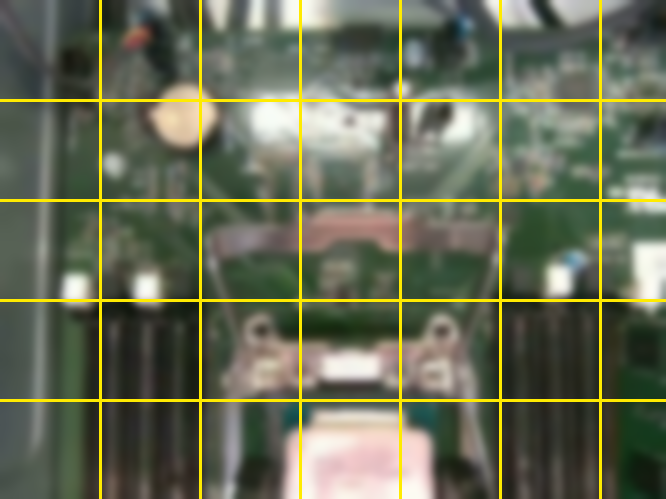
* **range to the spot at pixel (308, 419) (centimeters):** 15.7
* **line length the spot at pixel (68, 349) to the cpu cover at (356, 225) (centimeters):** 9.6
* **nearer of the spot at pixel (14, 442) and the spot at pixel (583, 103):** spot at pixel (14, 442)
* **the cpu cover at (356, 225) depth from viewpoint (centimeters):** 17.0
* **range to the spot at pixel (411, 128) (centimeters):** 15.9
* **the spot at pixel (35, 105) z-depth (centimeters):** 16.0
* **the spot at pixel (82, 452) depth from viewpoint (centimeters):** 15.9
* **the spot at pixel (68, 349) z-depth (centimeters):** 16.2
